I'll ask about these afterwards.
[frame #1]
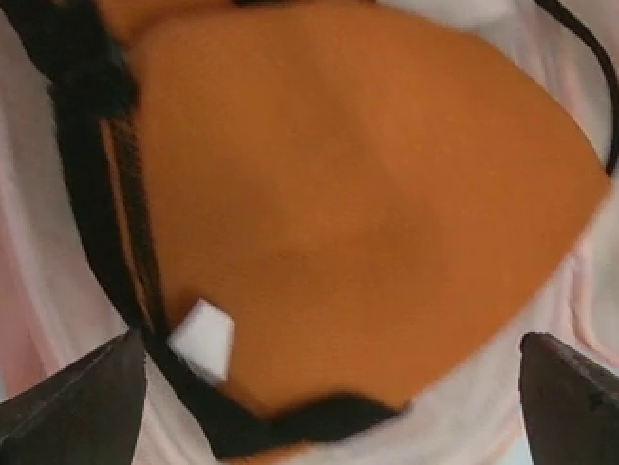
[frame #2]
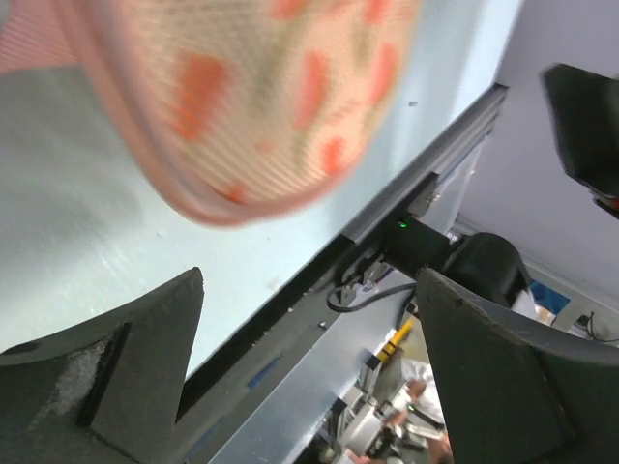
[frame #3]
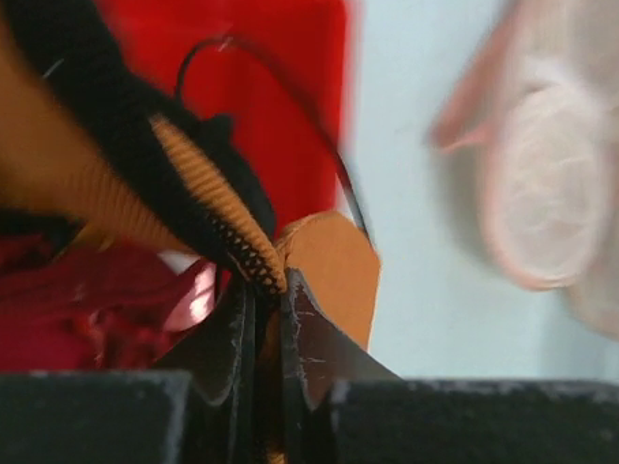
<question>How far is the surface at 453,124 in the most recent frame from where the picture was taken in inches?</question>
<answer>15.9 inches.</answer>
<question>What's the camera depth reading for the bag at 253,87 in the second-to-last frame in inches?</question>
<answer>4.4 inches.</answer>
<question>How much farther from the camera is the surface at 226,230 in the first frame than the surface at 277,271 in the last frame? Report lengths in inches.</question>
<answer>2.6 inches.</answer>
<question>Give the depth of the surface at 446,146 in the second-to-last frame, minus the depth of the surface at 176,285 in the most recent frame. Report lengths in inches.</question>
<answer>8.2 inches.</answer>
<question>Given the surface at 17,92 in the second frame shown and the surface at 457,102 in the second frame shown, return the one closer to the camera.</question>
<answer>The surface at 17,92 in the second frame shown.</answer>
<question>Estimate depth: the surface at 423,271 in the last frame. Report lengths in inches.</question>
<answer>16.3 inches.</answer>
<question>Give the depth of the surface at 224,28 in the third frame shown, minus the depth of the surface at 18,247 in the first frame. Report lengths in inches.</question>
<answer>4.6 inches.</answer>
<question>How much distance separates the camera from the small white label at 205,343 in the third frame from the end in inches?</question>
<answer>7.6 inches.</answer>
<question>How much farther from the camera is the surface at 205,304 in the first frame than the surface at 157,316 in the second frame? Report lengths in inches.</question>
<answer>3.4 inches.</answer>
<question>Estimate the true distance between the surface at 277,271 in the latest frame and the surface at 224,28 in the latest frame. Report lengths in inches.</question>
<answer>8.7 inches.</answer>
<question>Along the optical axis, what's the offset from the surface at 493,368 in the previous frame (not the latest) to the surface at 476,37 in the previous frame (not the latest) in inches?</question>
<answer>11.2 inches.</answer>
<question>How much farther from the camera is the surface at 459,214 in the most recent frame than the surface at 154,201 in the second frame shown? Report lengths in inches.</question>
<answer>10.2 inches.</answer>
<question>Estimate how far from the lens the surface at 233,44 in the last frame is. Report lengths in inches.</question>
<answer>12.2 inches.</answer>
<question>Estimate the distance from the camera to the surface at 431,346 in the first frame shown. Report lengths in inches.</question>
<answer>8.6 inches.</answer>
